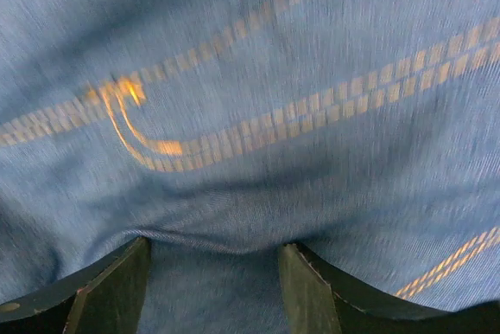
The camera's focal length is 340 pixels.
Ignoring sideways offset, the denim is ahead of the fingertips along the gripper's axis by 2.0 centimeters.
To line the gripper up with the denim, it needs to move 4.2 centimeters right.
